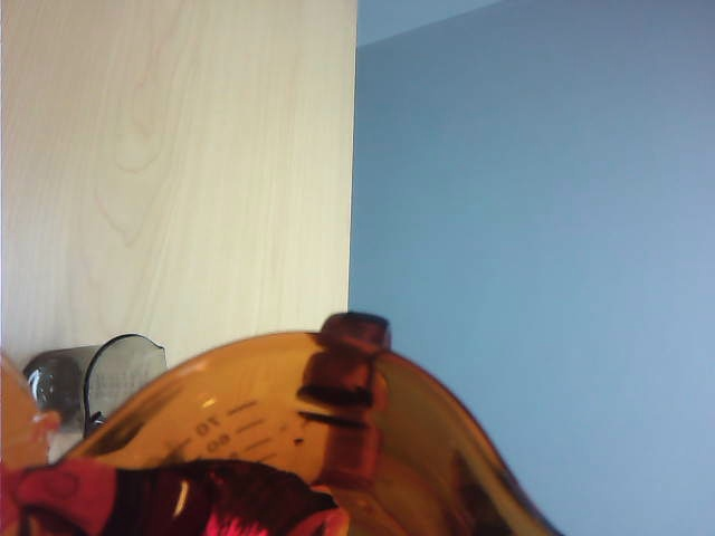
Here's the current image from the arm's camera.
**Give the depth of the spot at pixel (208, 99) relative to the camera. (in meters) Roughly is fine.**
Roughly 0.49 m from the viewpoint.

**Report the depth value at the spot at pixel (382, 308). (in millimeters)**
1847 mm, roughly.

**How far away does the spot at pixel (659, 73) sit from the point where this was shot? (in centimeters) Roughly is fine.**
That's 172 cm.

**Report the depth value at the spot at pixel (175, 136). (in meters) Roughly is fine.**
It's about 0.44 m away.

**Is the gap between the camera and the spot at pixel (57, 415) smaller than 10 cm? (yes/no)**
No

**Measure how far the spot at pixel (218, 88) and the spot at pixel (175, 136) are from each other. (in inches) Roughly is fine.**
Approximately 4 in.

